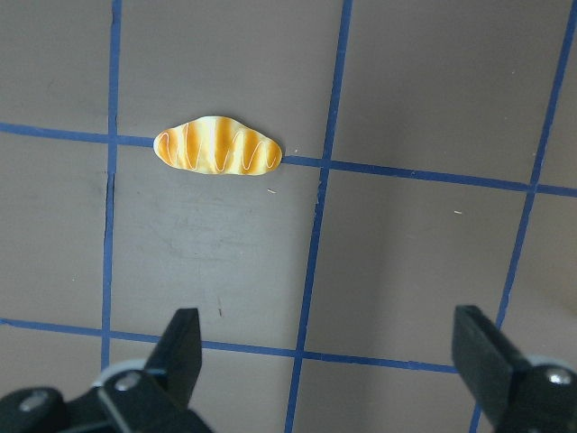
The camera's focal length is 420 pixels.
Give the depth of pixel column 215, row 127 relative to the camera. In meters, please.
~0.439 m
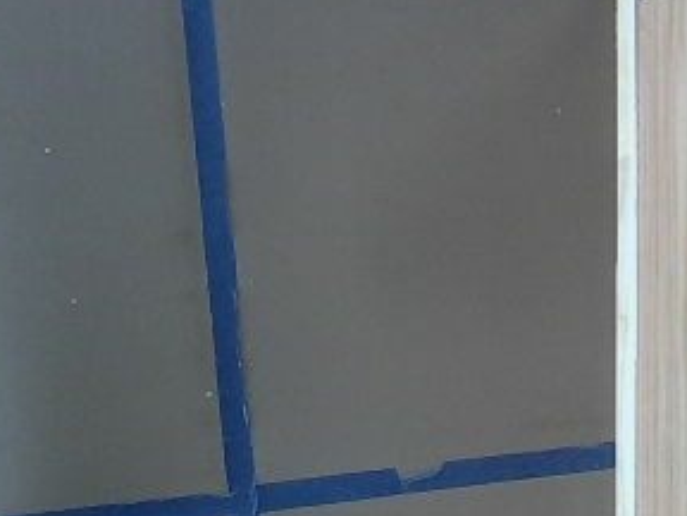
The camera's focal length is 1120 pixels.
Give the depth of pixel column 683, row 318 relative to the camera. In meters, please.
~0.336 m
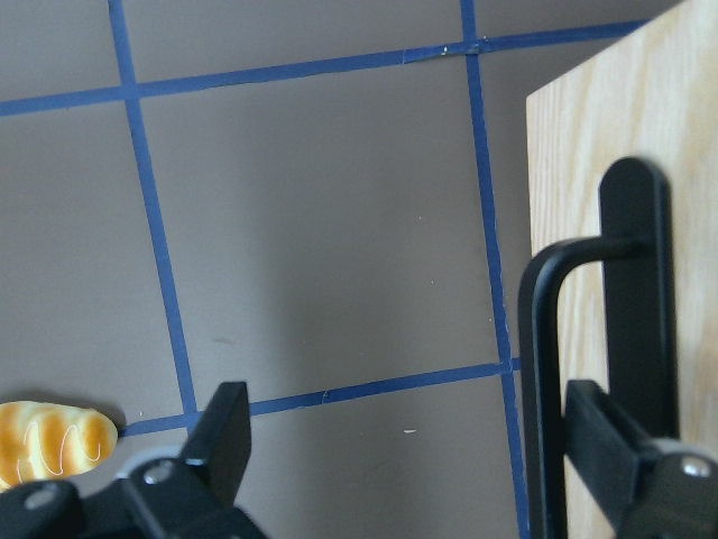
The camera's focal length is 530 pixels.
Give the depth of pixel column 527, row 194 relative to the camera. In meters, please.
~0.387 m
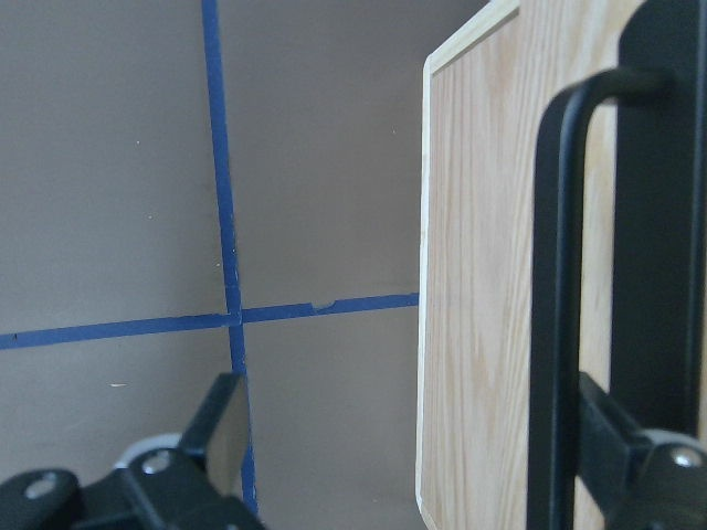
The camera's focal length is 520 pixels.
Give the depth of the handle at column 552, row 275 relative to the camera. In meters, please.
~0.130 m
